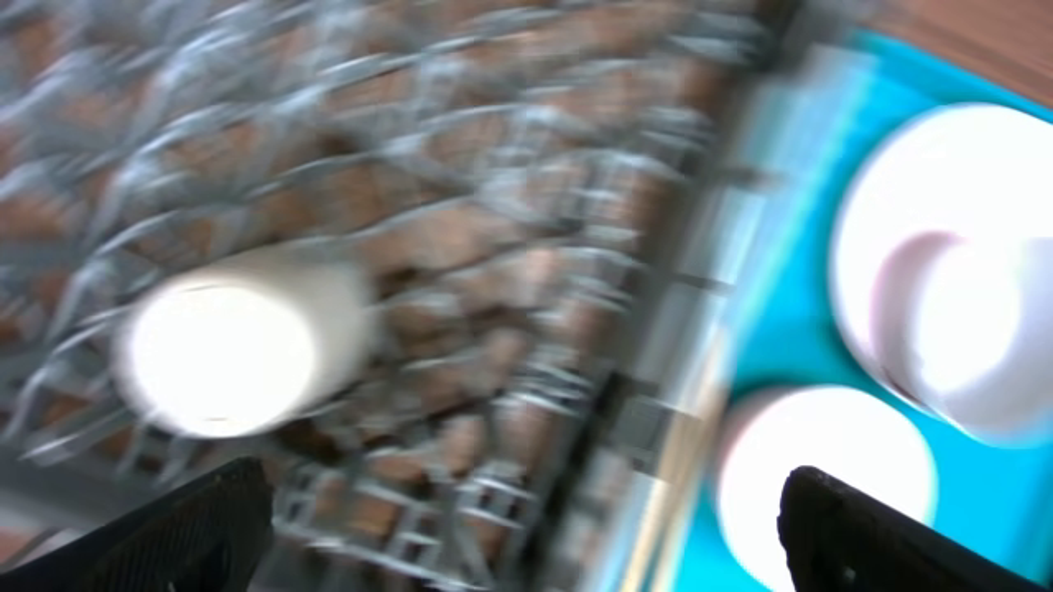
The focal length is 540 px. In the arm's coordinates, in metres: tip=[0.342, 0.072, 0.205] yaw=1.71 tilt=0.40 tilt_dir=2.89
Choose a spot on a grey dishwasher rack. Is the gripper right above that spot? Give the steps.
Grey dishwasher rack: at (496, 198)
Where the gripper would land: (467, 325)
Gap right in the image: about 0.015 m
Gap up in the image: about 0.069 m
Image right, in the arm's axes = (cos(yaw), sin(yaw)) = (cos(1.71), sin(1.71)) = (-0.139, 0.990)
Image up, in the arm's axes = (-sin(yaw), cos(yaw)) = (-0.990, -0.139)
Move = gap right * image right + gap up * image up = 0.015 * (-0.139, 0.990) + 0.069 * (-0.990, -0.139) = (-0.070, 0.005) m
Goal = tip + move = (0.342, 0.072) + (-0.070, 0.005) = (0.272, 0.077) m
Length of the move = sqrt((-0.070)^2 + 0.005^2) = 0.070 m
Lined up (within 0.02 m)? 0.070 >= 0.02, so no
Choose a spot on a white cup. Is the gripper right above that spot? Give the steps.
White cup: at (222, 339)
Where the gripper would land: (467, 325)
Gap right in the image: about -0.084 m
Gap up in the image: about 0.013 m, ignoring height (the point only appears below the landing spot because of the viewpoint)
Image right, in the arm's axes = (cos(yaw), sin(yaw)) = (cos(1.71), sin(1.71)) = (-0.139, 0.990)
Image up, in the arm's axes = (-sin(yaw), cos(yaw)) = (-0.990, -0.139)
Move = gap right * image right + gap up * image up = -0.084 * (-0.139, 0.990) + 0.013 * (-0.990, -0.139) = (-0.001, -0.085) m
Goal = tip + move = (0.342, 0.072) + (-0.001, -0.085) = (0.341, -0.013) m
Length of the move = sqrt((-0.001)^2 + (-0.085)^2) = 0.085 m
Lined up (within 0.02 m)? 0.085 >= 0.02, so no
